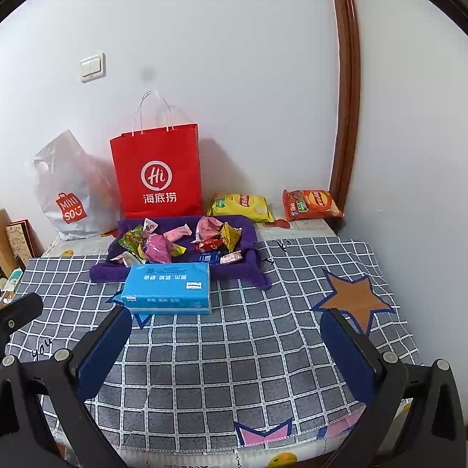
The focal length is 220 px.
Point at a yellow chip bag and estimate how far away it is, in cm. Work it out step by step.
Position in the image: (242, 206)
Opposite edges: (212, 201), (270, 211)
Size in the image = √((270 - 212)² + (211 - 201)²) = 59 px
Real size ≈ 17.5 cm
Distance from the camera = focal length × real size / size in the image = 220 × 17.5 / 59 = 65.3 cm
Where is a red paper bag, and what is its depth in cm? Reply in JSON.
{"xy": [159, 172], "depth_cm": 53.8}
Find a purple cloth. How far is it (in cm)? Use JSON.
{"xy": [107, 271], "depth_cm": 42.4}
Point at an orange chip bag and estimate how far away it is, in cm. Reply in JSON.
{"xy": [312, 205], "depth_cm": 66.0}
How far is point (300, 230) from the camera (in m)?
0.612
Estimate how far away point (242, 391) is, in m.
0.270
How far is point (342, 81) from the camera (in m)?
0.495
